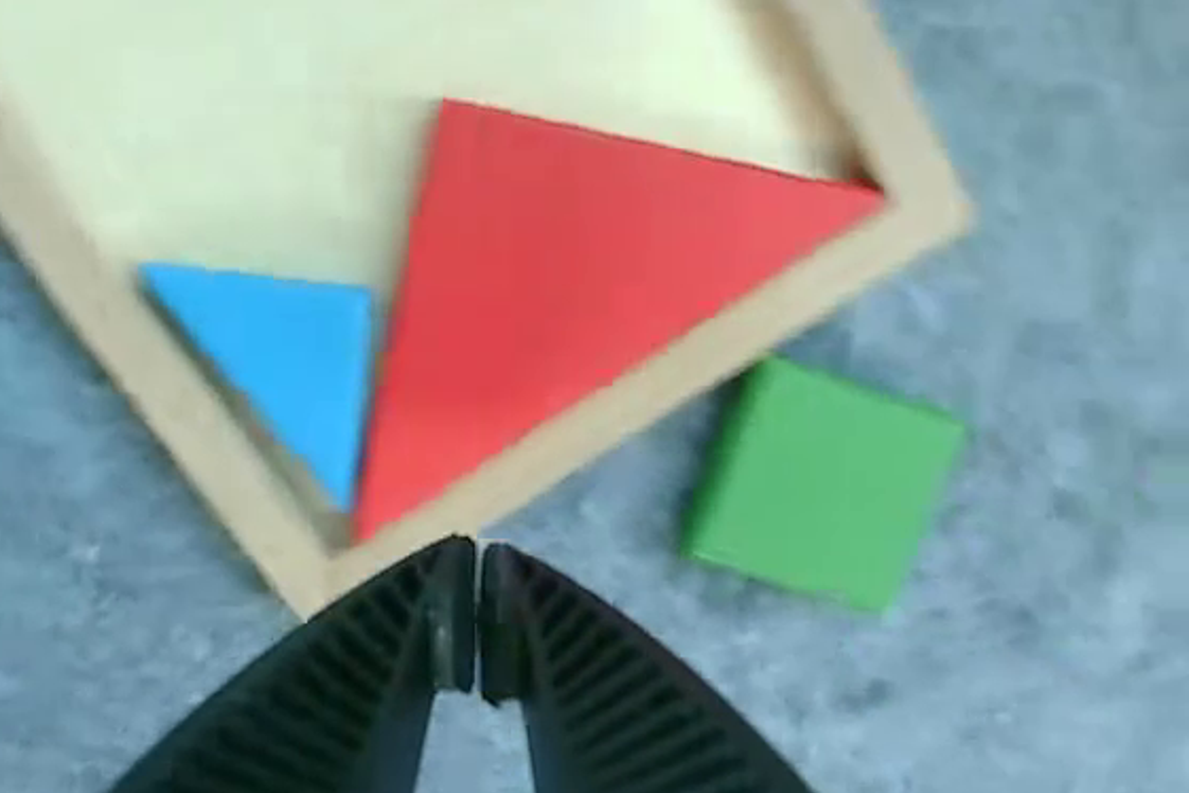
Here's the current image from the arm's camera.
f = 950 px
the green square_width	3.7 centimeters.
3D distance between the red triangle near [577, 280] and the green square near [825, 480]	5.1 centimeters.
